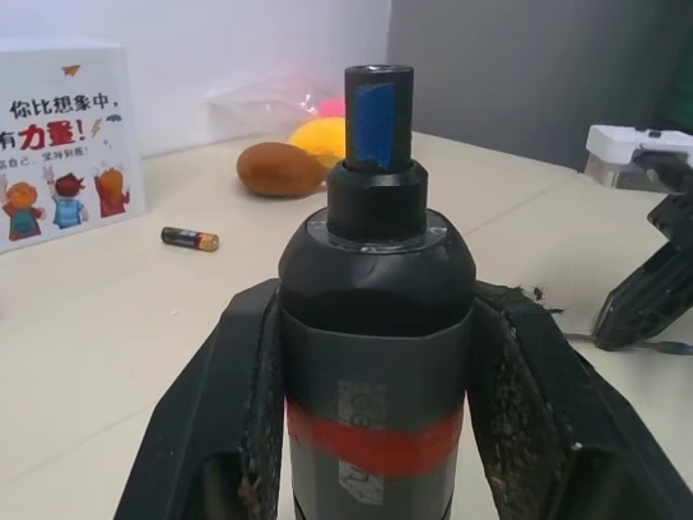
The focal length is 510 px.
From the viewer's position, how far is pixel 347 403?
0.080 metres

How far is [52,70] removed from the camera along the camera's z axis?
0.365 m

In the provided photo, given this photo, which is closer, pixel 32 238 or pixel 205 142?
pixel 32 238

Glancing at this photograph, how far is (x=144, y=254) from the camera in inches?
15.57

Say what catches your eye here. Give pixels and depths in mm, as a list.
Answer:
- electric screwdriver [377, 363]: 76 mm
- white box [28, 144]: 371 mm

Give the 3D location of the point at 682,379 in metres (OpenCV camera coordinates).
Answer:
(0.186, 0.066, 0.284)

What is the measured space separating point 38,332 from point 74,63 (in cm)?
21.0

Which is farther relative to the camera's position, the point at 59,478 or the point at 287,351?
the point at 59,478

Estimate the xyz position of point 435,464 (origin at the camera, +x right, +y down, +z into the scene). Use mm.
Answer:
(15, 35, 87)

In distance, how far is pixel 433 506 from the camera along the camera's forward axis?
0.301 ft

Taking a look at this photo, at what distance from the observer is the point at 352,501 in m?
0.087

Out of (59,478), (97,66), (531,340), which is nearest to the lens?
(531,340)

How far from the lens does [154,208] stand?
0.479m

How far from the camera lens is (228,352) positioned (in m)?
0.071

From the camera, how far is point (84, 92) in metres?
0.387

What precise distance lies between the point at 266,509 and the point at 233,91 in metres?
0.674

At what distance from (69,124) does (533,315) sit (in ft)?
1.358

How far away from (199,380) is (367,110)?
0.045 metres
